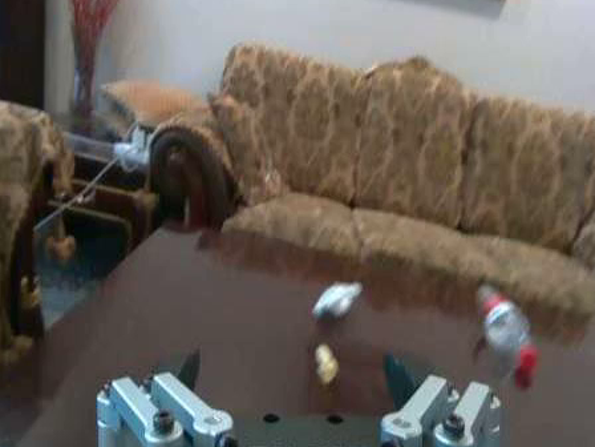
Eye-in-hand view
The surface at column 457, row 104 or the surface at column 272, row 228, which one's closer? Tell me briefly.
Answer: The surface at column 272, row 228 is closest.
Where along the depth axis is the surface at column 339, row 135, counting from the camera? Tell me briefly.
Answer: The camera is 2.15 m from the surface at column 339, row 135.
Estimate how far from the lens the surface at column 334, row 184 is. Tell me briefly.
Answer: I'd estimate 2.14 m.
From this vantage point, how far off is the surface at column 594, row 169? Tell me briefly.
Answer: Roughly 2.11 m from the viewpoint.
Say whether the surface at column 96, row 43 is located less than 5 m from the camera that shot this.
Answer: Yes
